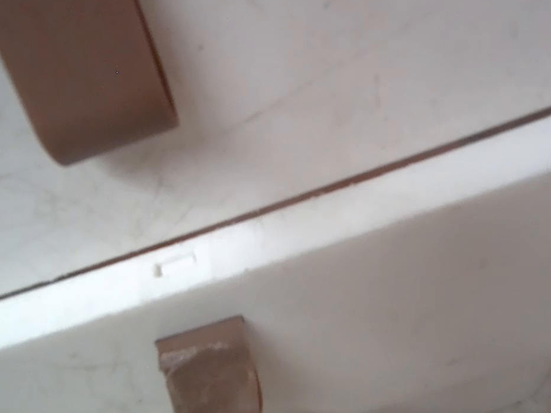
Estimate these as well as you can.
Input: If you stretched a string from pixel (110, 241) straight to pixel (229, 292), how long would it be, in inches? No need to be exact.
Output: ~1 inch.
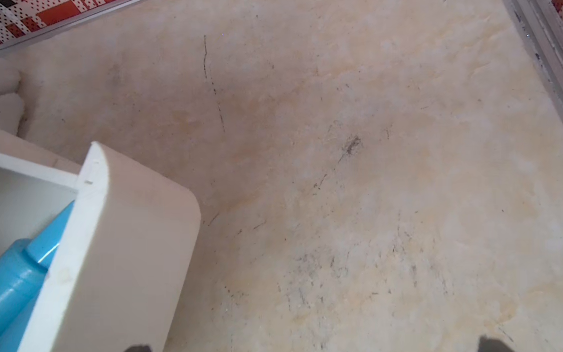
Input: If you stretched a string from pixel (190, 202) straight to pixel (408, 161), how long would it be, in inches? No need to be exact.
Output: ~9 inches.
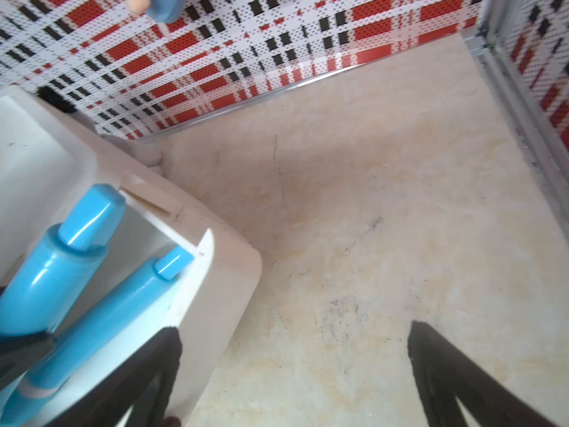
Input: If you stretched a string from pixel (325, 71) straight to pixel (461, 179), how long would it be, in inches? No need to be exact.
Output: ~14 inches.
